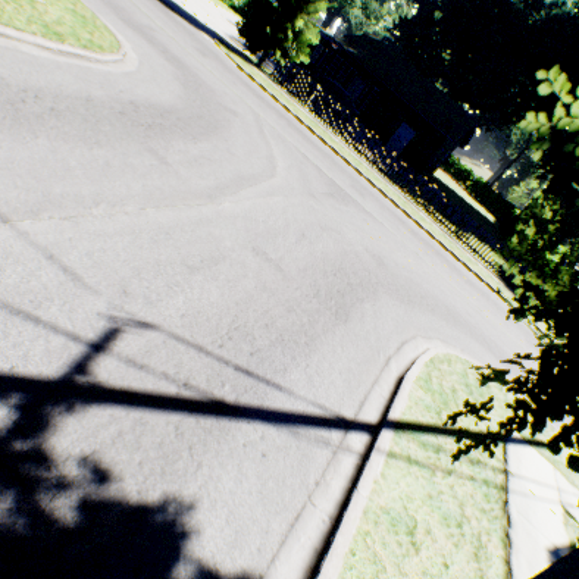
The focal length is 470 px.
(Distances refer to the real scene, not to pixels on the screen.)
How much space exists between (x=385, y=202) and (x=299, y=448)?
1491 cm

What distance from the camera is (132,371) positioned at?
14.7ft

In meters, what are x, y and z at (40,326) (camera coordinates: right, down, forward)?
(-2.12, 0.31, 4.24)

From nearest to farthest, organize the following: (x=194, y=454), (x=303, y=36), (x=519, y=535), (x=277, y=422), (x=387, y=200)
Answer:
(x=194, y=454) → (x=277, y=422) → (x=519, y=535) → (x=387, y=200) → (x=303, y=36)

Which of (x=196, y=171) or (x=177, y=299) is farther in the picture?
(x=196, y=171)

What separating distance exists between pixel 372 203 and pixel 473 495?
12004 millimetres

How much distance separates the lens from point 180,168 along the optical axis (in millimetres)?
8577

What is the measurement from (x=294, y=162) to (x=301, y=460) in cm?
1068

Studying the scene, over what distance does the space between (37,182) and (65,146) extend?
4.15ft

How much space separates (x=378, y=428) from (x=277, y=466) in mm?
1989

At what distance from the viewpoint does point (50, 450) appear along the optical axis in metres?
3.51

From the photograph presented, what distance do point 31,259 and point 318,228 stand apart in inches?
269

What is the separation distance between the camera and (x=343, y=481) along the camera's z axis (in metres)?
5.04

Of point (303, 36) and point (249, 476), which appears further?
point (303, 36)

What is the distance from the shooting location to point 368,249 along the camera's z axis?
11.9 m

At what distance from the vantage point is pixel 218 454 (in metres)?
4.34

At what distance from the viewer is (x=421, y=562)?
4.65 metres

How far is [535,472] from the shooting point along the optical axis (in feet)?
25.6

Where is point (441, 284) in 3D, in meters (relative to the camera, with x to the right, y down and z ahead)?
(4.64, -0.17, 13.89)

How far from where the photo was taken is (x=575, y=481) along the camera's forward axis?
8554mm

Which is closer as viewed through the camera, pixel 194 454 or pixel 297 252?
pixel 194 454

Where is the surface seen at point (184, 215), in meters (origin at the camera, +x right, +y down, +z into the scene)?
(-1.58, -1.15, 7.33)

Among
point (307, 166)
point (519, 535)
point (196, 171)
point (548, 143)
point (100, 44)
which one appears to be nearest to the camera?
point (548, 143)
